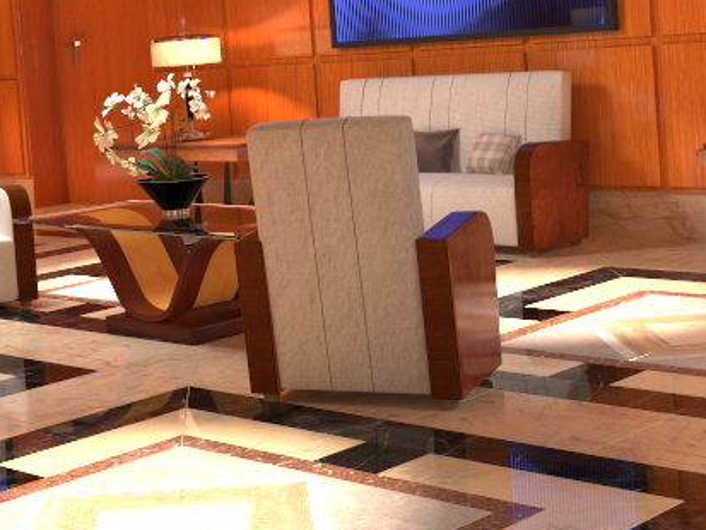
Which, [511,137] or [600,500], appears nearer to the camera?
[600,500]

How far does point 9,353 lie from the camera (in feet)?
20.7

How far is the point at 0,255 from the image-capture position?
23.8ft

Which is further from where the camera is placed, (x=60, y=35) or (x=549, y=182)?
(x=60, y=35)

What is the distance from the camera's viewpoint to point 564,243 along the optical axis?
845 centimetres

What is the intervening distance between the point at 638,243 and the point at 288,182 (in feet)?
12.3

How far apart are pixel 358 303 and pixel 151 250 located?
80.4 inches

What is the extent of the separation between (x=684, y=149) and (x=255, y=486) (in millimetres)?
4519

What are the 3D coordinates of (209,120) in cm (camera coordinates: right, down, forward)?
(-99, -100, 1044)

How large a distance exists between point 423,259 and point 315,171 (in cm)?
44

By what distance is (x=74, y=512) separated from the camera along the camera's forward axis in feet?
13.6

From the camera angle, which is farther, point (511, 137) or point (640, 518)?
point (511, 137)

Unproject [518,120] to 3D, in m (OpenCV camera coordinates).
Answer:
(0.90, -0.79, 8.42)

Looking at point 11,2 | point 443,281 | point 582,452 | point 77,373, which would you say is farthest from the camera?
point 11,2

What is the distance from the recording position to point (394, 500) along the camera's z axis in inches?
163

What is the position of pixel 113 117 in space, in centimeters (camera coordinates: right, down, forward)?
(-186, -114, 1166)

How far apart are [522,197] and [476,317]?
292 cm

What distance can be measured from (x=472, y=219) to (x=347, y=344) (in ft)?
1.92

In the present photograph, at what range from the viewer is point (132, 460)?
4606 mm

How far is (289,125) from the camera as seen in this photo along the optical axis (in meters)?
4.91

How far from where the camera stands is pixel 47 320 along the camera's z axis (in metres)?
7.00

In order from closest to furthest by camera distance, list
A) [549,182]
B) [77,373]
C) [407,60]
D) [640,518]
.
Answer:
[640,518] < [77,373] < [549,182] < [407,60]

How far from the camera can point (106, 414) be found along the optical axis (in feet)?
17.0
